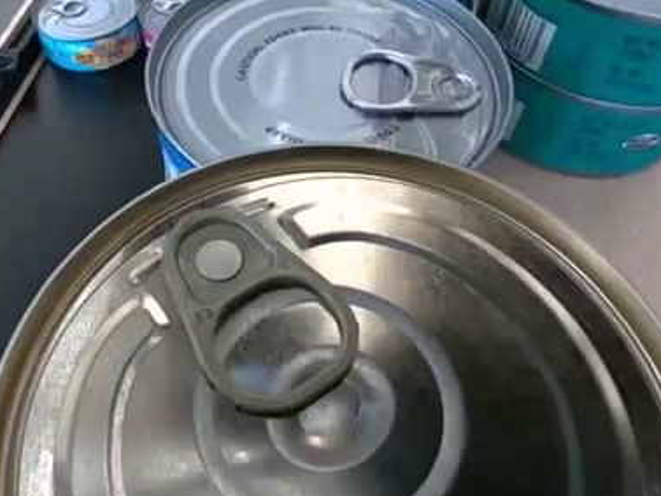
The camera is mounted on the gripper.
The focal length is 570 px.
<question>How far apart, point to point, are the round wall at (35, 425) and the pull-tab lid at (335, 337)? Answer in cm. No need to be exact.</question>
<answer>That's roughly 4cm.</answer>
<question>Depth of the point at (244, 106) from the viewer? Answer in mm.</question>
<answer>About 129mm from the camera.</answer>
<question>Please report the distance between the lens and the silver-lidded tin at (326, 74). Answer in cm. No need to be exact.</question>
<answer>Estimated at 14cm.</answer>
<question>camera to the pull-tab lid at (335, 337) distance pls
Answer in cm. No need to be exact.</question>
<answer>Depth: 8cm.</answer>
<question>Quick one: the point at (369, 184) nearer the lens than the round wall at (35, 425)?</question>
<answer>no</answer>
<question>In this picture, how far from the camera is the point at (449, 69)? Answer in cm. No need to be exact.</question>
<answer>Around 14cm.</answer>
